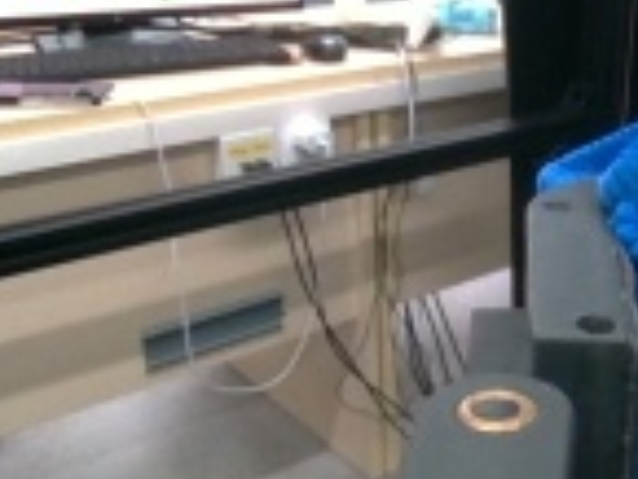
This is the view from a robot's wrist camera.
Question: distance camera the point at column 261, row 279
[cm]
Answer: Approx. 146.4 cm

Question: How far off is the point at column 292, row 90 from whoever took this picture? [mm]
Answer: Approx. 1394 mm

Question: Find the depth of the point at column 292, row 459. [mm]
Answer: Approx. 1796 mm

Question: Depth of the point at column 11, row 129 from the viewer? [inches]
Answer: Approx. 47.8 in

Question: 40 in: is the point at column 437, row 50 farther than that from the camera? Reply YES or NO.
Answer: YES

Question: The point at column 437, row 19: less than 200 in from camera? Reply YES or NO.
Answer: YES

